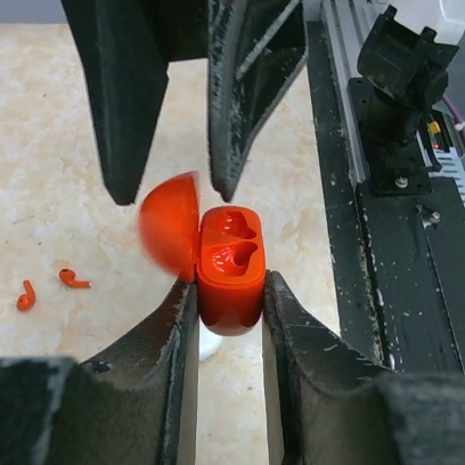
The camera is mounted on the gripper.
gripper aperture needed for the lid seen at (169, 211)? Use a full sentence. The width across the lid seen at (169, 211) works out to 1.7 centimetres.
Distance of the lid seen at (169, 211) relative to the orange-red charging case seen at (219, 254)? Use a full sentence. The 3D distance between the orange-red charging case seen at (219, 254) and the lid seen at (169, 211) comes to 2.0 centimetres.
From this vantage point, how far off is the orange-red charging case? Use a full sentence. The depth of the orange-red charging case is 13.2 centimetres.
